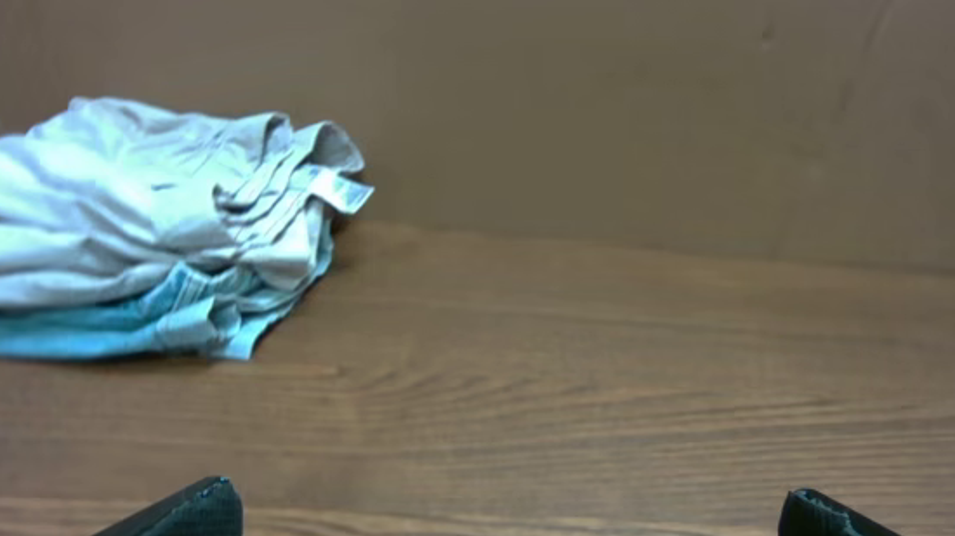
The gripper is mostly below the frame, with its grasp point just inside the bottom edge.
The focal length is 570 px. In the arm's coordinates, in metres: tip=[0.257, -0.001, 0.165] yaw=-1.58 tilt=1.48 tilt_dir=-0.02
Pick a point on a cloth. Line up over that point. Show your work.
Cloth: pixel (143, 214)
Where the gripper would land: below the picture
Error right in the picture ≈ -0.233 m
Error up in the picture ≈ 0.281 m
Picture right, in the arm's axes = (cos(yaw), sin(yaw)) = (cos(-1.58), sin(-1.58)) = (-0.009, -1.000)
Picture up, in the arm's axes = (-sin(yaw), cos(yaw)) = (1.000, -0.009)
Move = error right × picture right + error up × picture up = -0.233 × (-0.009, -1.000) + 0.281 × (1.000, -0.009) = (0.283, 0.230) m
Target = tip + move = (0.257, -0.001) + (0.283, 0.230) = (0.540, 0.229) m
Length of the move = √(0.283² + 0.230²) = 0.365 m
Lined up already (within 0.02 m)? 0.365 ≥ 0.02, so no
